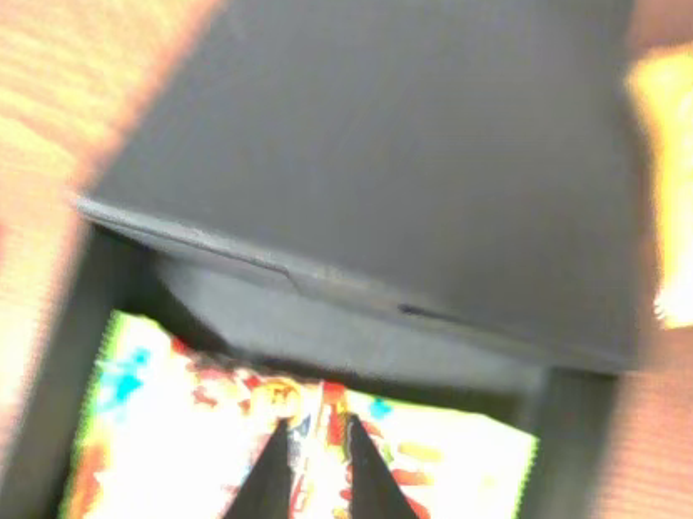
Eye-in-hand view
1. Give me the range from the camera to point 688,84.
241 mm or so.
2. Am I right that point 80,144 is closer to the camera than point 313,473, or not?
nope
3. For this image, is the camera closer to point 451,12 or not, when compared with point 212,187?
nope
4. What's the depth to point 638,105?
Estimated at 271 mm.
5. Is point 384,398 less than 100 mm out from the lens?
nope
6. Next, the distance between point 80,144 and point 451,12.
206 mm
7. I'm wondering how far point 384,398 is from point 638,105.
188 mm
